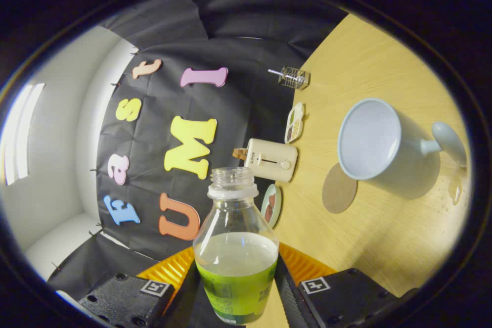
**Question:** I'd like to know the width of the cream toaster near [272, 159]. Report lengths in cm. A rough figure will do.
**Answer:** 16 centimetres

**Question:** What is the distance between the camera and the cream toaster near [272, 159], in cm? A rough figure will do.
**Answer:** 47 centimetres

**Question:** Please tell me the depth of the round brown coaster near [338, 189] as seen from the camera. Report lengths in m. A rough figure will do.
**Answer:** 0.25 metres

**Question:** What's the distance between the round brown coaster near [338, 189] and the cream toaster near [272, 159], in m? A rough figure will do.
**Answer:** 0.25 metres

